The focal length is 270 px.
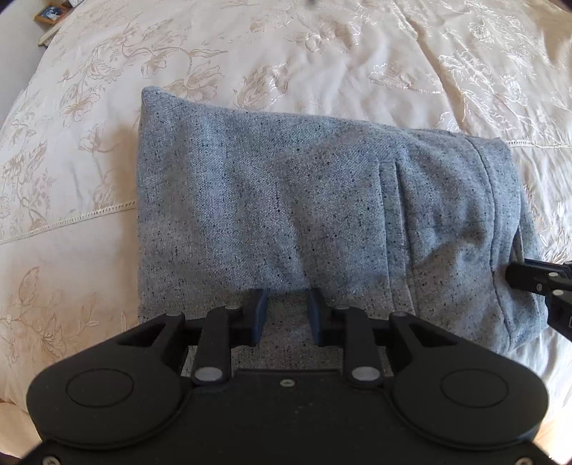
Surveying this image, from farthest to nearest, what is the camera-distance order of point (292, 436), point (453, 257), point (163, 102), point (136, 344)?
point (163, 102) > point (453, 257) > point (136, 344) > point (292, 436)

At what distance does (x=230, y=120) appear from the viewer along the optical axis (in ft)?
0.568

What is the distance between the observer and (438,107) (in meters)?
0.216

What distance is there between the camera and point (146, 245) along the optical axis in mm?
175

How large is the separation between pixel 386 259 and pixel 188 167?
0.143m

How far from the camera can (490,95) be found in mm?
219

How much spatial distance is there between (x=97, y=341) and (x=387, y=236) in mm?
261

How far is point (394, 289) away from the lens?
0.507 feet

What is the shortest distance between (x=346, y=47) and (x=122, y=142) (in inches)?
10.61

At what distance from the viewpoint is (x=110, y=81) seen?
267 mm

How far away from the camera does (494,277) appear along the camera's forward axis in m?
0.147

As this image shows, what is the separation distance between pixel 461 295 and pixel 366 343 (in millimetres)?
113

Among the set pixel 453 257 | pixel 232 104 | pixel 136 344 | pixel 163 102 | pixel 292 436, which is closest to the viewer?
pixel 292 436

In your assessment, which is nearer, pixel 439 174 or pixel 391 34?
pixel 439 174

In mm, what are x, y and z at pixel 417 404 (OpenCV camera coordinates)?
(29, 39, 47)

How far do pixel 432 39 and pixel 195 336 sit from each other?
1.324 feet

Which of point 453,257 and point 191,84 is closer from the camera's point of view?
point 453,257

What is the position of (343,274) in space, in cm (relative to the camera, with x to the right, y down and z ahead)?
(3.2, 2.4, 15.7)

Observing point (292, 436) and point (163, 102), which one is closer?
point (292, 436)

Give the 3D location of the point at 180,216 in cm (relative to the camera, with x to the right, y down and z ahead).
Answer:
(-7.5, -1.2, 17.0)

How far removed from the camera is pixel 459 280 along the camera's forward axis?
0.148m

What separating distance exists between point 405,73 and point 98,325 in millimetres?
398

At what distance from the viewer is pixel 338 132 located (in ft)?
0.543
